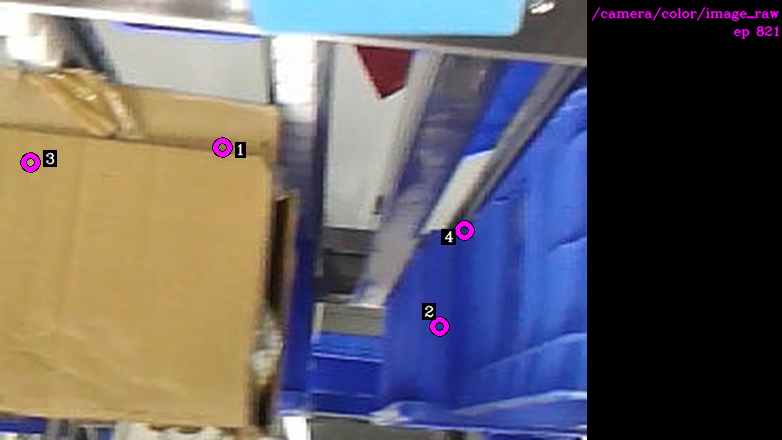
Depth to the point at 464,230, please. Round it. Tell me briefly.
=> Its depth is about 87 cm.
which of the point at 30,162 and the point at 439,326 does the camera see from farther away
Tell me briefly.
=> The point at 439,326 is farther.
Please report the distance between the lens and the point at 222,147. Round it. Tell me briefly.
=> 63 cm or so.
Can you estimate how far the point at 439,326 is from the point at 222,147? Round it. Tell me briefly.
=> roughly 34 cm
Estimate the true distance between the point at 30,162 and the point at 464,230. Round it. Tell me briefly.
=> They're about 39 cm apart.
